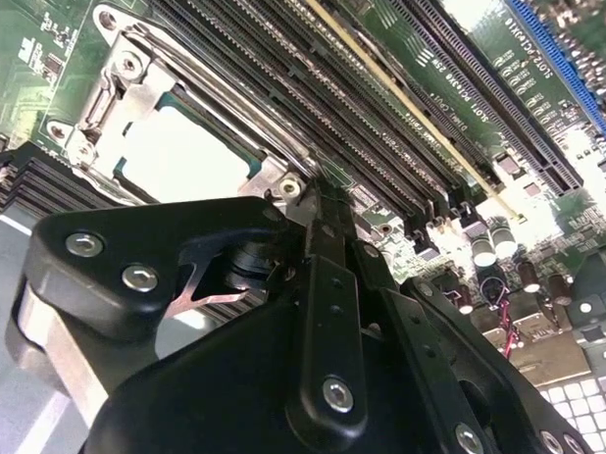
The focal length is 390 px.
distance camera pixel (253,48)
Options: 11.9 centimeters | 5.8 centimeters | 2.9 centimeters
11.9 centimeters
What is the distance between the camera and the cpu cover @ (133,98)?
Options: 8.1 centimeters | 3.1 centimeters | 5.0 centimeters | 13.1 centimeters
13.1 centimeters
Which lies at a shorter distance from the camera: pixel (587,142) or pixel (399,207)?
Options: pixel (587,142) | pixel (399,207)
pixel (587,142)
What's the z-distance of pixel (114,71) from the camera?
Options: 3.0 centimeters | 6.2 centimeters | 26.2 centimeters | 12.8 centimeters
12.8 centimeters
